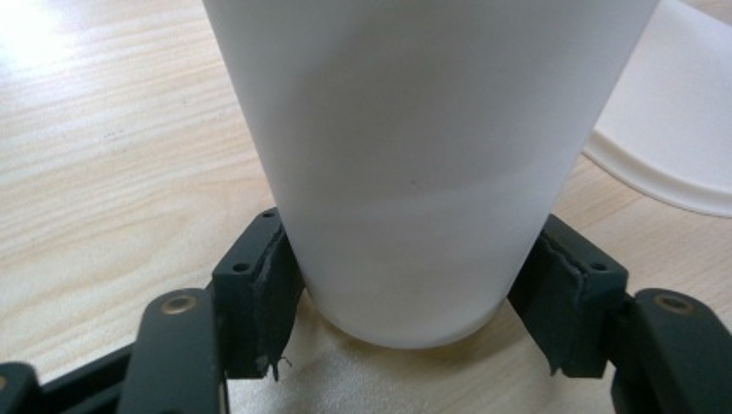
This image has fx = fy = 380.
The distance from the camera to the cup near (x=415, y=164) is 5 cm.
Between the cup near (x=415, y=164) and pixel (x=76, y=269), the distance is 12 cm.
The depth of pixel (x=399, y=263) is 6 cm.
